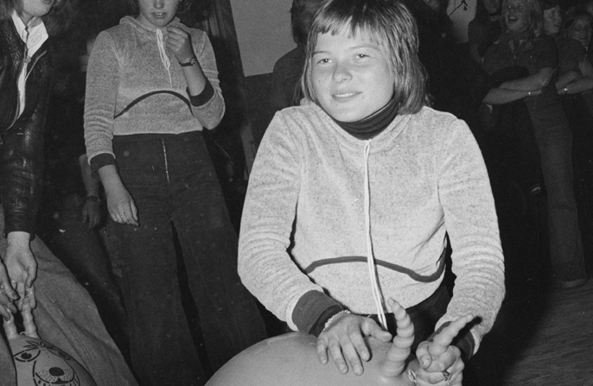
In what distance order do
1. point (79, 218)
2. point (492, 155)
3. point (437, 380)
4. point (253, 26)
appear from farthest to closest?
point (253, 26) → point (492, 155) → point (79, 218) → point (437, 380)

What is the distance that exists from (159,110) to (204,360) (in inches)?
57.1

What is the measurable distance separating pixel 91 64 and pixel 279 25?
2.77 m

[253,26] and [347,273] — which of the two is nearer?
[347,273]

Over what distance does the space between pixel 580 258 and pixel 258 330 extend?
2.38 meters

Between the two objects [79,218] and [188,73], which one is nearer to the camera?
[188,73]

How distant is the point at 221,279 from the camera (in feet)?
8.41

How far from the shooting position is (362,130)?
4.98ft

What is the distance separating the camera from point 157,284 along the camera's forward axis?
2.45m

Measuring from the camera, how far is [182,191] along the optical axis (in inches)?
100

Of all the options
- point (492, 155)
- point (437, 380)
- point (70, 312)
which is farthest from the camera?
point (492, 155)

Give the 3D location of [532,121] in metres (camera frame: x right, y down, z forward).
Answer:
(1.40, -0.42, 4.14)

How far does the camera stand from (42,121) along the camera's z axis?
236cm

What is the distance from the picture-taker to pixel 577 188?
4254 mm

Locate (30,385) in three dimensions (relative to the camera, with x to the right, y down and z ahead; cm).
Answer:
(-73, 53, 197)

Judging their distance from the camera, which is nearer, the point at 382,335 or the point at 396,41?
the point at 382,335

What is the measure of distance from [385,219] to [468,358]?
1.15 ft

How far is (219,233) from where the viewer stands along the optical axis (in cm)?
256

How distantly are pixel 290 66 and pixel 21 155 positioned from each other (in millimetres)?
1462

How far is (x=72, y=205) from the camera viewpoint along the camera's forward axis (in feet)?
11.3

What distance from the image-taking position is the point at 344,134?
5.04 ft

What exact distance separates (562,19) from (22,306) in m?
4.31

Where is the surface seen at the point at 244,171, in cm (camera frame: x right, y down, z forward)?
(-36, -15, 482)
